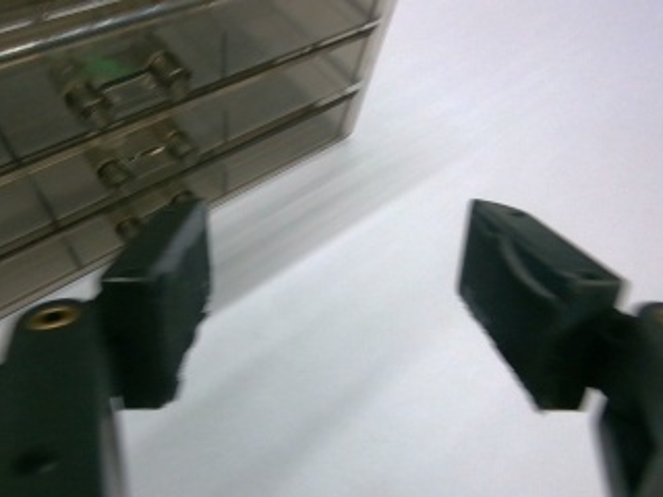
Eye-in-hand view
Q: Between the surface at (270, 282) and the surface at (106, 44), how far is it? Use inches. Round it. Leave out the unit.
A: 5
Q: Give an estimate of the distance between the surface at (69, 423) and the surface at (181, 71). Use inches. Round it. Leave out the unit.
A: 4
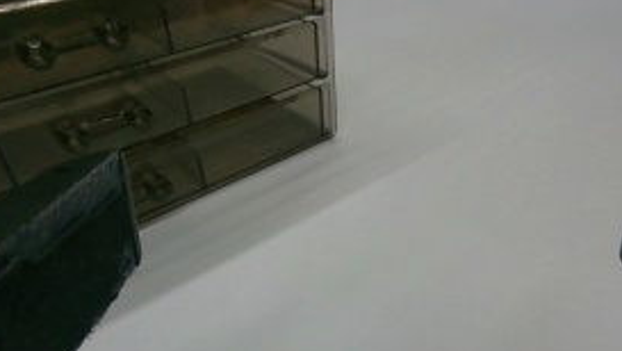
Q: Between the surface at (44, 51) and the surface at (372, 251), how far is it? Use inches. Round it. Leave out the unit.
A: 6
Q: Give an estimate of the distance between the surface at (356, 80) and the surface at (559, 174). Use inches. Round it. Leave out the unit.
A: 6
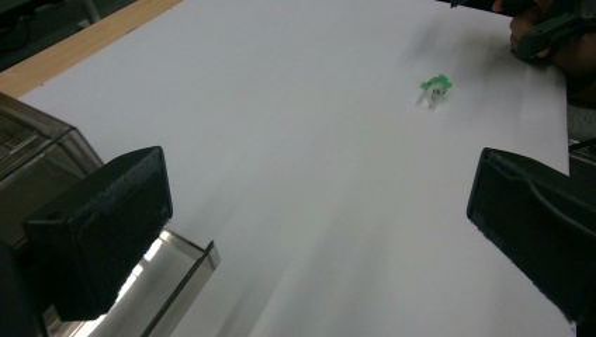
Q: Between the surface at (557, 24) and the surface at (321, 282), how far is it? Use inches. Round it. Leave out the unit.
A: 11
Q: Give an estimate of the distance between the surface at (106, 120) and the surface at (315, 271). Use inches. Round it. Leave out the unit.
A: 10
